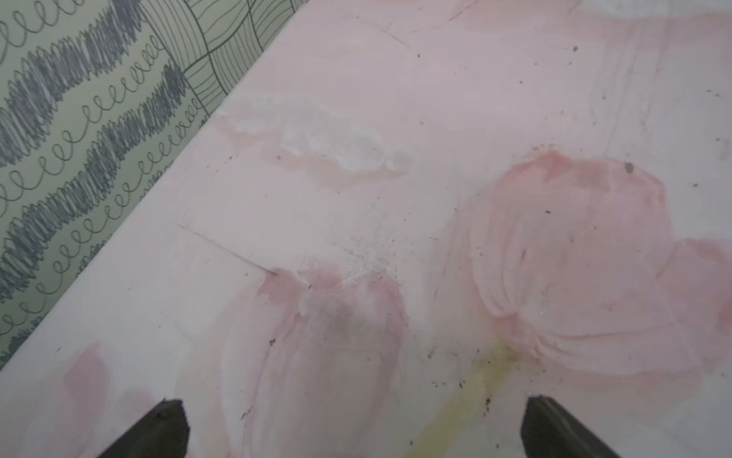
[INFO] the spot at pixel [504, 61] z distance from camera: 23.1 cm
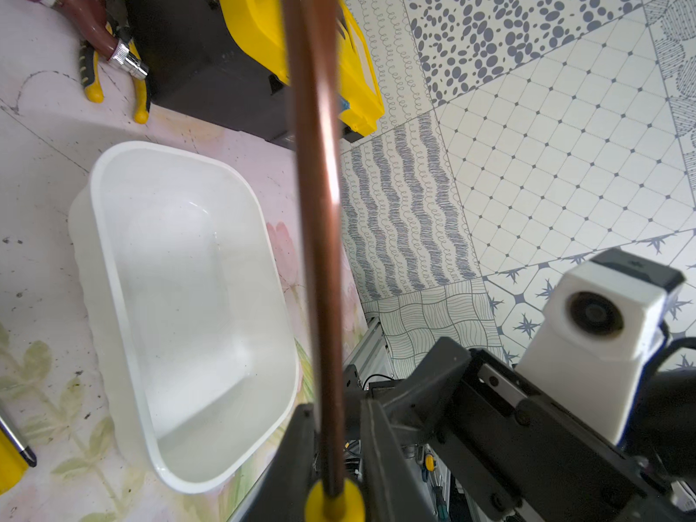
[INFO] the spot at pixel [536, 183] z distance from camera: 59.1 cm
